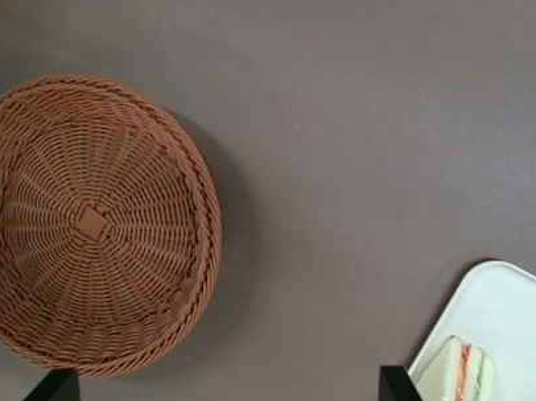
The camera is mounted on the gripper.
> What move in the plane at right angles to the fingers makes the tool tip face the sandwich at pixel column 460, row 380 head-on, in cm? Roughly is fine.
right: 17 cm; down: 16 cm
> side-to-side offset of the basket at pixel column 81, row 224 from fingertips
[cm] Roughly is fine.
left: 21 cm
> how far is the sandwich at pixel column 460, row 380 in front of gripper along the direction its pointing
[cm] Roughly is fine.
29 cm
